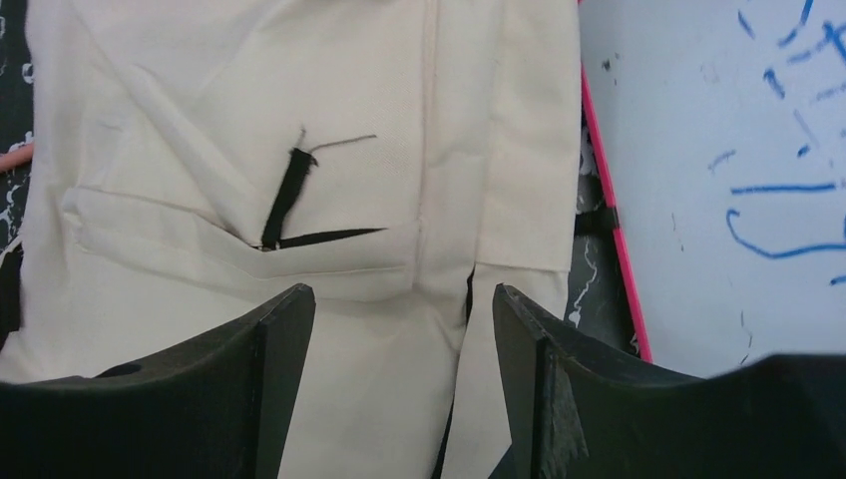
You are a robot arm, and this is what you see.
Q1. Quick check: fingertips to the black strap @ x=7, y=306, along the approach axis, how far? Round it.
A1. about 6cm

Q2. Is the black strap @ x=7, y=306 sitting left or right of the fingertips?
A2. left

